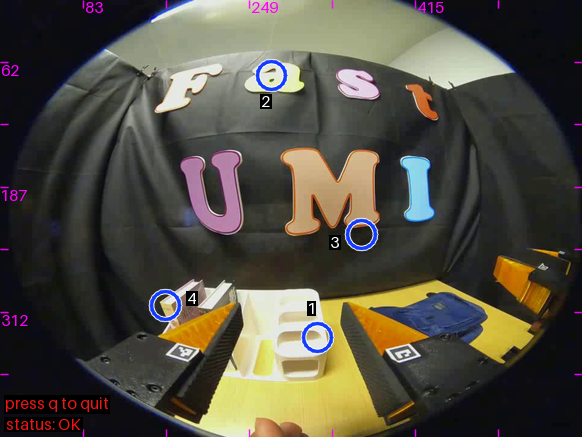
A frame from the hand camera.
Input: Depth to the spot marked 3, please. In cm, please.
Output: about 68.2 cm
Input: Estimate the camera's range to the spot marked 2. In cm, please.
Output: about 61.7 cm
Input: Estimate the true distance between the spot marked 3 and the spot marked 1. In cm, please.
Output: about 45.9 cm
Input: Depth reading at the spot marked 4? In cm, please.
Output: about 28.3 cm
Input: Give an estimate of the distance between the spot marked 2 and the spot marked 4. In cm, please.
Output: about 96.3 cm
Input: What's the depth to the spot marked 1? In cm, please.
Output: about 32.8 cm
